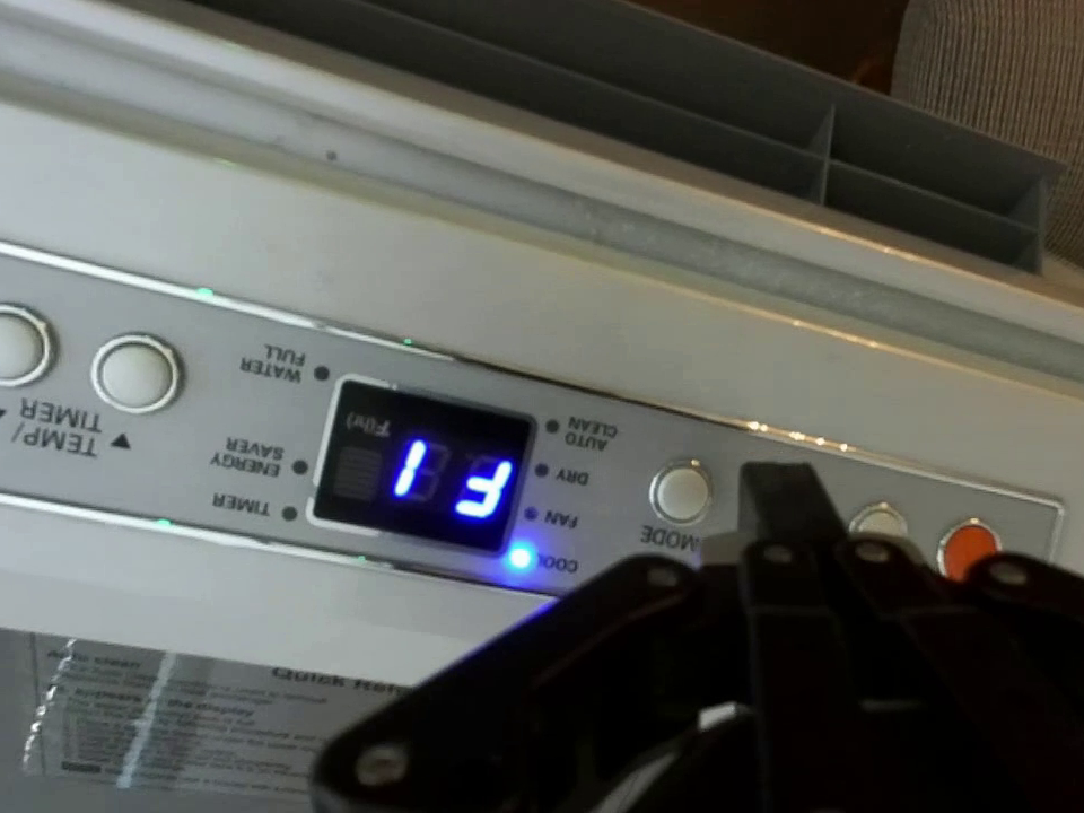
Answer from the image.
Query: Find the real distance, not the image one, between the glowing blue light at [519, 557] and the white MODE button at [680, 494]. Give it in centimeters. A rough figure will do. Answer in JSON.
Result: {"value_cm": 4}
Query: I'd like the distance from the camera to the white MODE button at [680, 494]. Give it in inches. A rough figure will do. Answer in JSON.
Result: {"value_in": 7}
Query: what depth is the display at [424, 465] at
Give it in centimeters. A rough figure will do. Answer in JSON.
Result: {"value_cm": 18}
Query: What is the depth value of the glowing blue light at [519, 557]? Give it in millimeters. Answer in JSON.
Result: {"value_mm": 186}
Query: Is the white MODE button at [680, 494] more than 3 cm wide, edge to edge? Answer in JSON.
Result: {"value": false}
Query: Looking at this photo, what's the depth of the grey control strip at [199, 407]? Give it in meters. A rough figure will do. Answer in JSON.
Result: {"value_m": 0.17}
